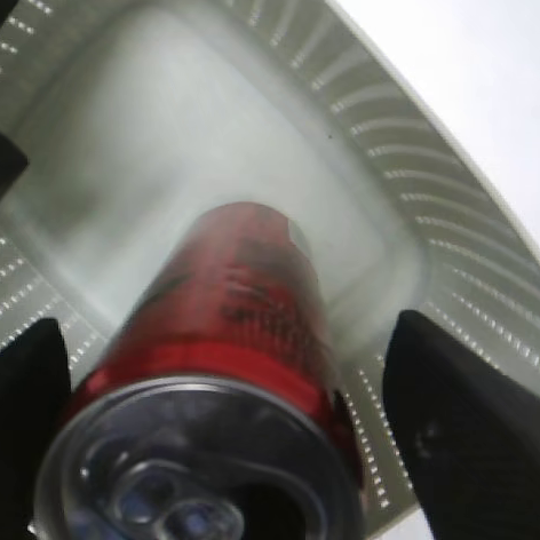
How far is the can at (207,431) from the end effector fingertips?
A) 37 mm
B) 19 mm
A
